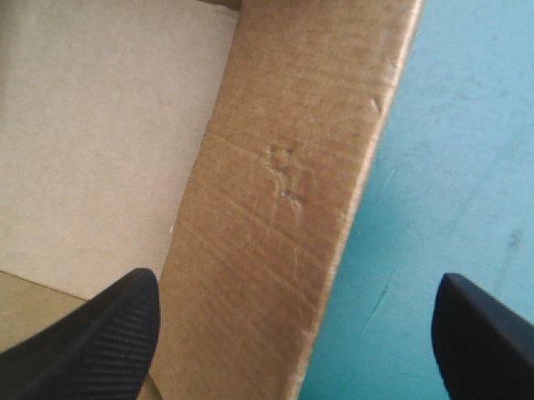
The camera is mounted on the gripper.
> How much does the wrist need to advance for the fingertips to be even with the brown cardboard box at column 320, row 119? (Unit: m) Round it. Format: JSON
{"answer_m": 0.04}
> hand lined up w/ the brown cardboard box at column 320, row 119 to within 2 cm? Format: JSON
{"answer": false}
